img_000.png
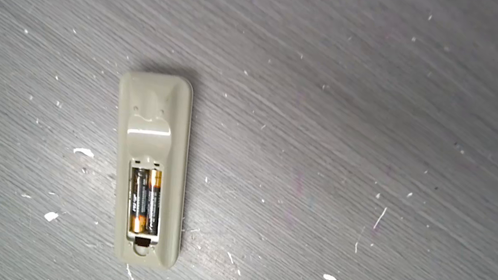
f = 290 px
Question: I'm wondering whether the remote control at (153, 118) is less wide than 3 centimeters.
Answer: No

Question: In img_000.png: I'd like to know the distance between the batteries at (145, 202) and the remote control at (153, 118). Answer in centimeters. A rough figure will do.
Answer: 6 centimeters

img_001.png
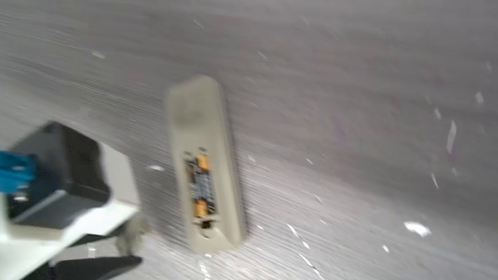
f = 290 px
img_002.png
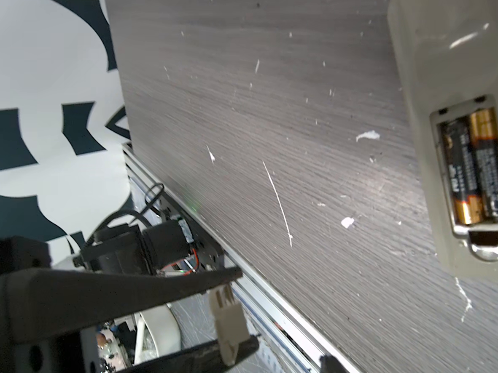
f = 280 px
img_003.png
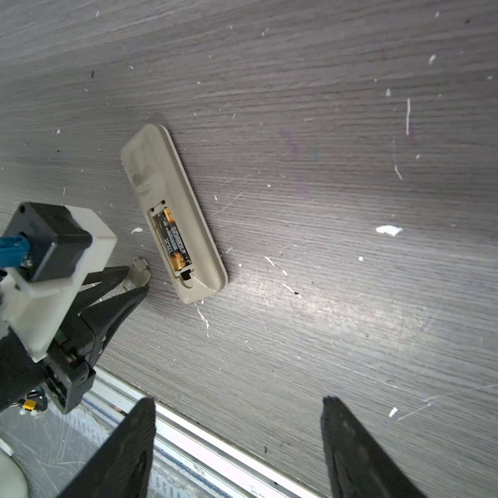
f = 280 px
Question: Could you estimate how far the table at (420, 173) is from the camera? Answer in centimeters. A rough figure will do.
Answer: 15 centimeters

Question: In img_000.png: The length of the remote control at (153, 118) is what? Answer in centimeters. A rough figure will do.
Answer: 13 centimeters

